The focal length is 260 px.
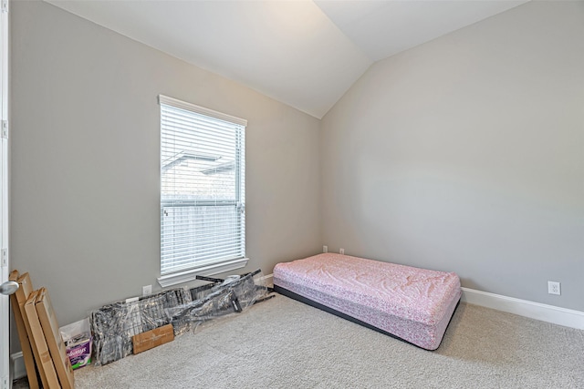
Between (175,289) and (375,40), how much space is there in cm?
365

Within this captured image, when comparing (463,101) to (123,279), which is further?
(463,101)

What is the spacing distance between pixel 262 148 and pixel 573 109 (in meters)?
3.15

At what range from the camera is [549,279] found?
248cm

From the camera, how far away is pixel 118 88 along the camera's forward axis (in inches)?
85.4

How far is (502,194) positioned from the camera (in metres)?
2.72

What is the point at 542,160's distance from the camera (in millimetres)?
2516

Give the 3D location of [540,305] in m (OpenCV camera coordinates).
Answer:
(2.42, 1.08, 2.50)

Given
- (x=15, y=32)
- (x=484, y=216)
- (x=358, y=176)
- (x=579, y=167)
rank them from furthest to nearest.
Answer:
(x=358, y=176), (x=484, y=216), (x=579, y=167), (x=15, y=32)

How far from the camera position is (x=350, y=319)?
8.16 ft

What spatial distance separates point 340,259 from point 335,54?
273cm

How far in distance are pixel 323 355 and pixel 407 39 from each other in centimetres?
360

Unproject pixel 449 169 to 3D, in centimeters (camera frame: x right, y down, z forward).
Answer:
(188, -29, 307)

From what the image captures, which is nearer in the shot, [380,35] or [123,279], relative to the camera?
[123,279]

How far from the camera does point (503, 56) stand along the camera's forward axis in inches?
107

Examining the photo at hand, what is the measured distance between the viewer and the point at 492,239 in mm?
2787

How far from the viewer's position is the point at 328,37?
118 inches

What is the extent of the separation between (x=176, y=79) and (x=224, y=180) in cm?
113

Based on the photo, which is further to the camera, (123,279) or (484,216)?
(484,216)

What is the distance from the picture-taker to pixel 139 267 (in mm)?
2299

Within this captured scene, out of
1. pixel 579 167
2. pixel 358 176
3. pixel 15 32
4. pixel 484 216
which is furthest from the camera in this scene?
pixel 358 176

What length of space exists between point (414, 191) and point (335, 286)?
65.1 inches

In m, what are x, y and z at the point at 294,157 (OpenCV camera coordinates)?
(0.03, -0.55, 3.80)
